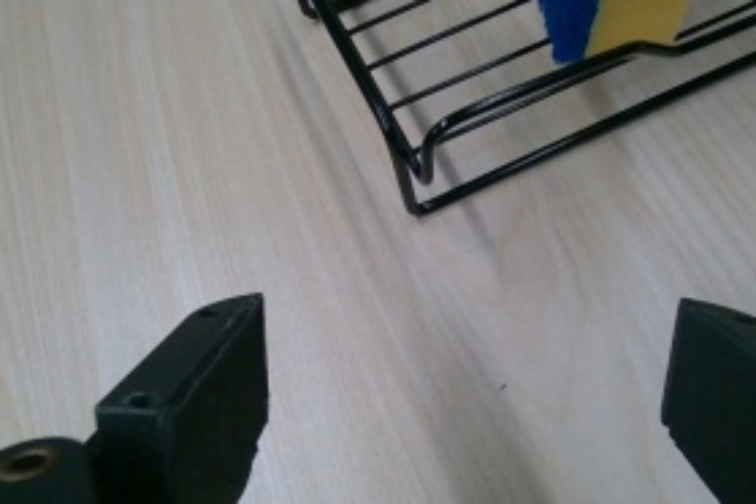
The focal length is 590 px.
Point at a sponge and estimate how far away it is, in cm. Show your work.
Pixel: (613, 4)
Opposite edges: (543, 12), (684, 12)
Size in the image = 684 - 543 = 141 px
Real size ≈ 3.7 cm
Depth = focal length × real size / size in the image = 590 × 3.7 / 141 = 15.5 cm
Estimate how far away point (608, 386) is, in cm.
16.7
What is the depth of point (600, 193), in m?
0.192
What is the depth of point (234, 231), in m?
0.206
